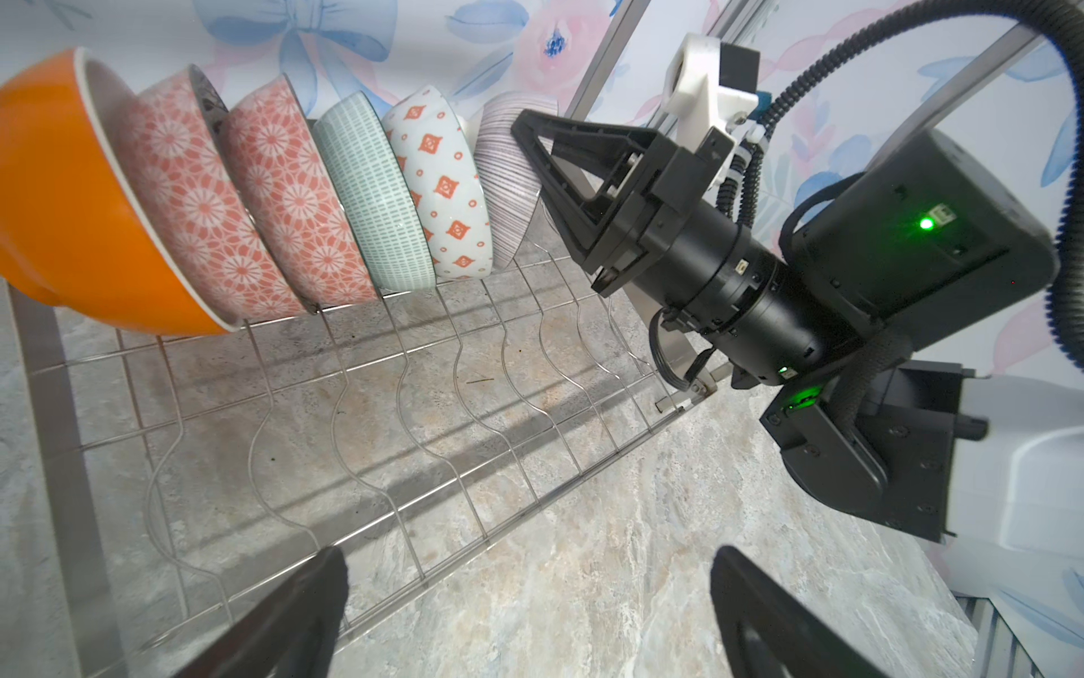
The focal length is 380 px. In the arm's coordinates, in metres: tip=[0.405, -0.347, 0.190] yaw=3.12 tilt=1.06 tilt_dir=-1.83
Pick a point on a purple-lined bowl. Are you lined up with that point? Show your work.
Purple-lined bowl: at (507, 170)
Spot straight below the gripper: (422, 584)
Gap right in the picture ≈ 0.001 m
Gap up in the picture ≈ 0.194 m
Picture right, in the arm's axes = (cos(yaw), sin(yaw)) = (cos(3.12), sin(3.12)) = (-1.000, 0.022)
Picture up, in the arm's axes = (-sin(yaw), cos(yaw)) = (-0.022, -1.000)
Move = gap right × picture right + gap up × picture up = 0.001 × (-1.000, 0.022) + 0.194 × (-0.022, -1.000) = (-0.005, -0.194) m
New position = tip + move = (0.405, -0.347) + (-0.005, -0.194) = (0.400, -0.541) m
Length of the move = √((-0.005)² + (-0.194)²) = 0.194 m
Lined up (within 0.02 m)? 0.194 ≥ 0.02, so no
